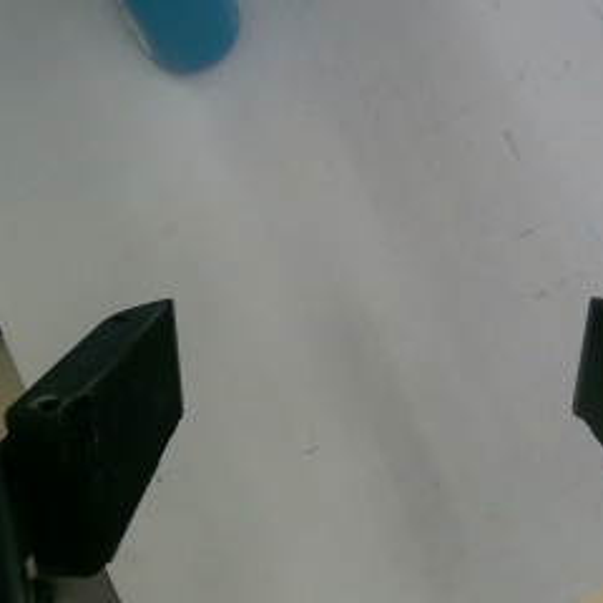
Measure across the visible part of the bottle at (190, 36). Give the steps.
Actual size ≈ 3.9 cm
Endpoints: (136, 36), (234, 36)
Size in pixels = 234 − 136 = 98 px
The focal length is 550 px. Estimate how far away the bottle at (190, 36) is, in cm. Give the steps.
Distance from the camera = focal length × actual size / size in pixels = 550 × 3.9 / 98 = 21.9 cm
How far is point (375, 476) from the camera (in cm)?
22.6
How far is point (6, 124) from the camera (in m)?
0.24
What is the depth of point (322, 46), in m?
0.24
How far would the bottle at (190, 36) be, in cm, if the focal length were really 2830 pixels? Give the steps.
Distance from the camera = focal length × actual size / size in pixels = 2830 × 3.9 / 98 = 112.6 cm
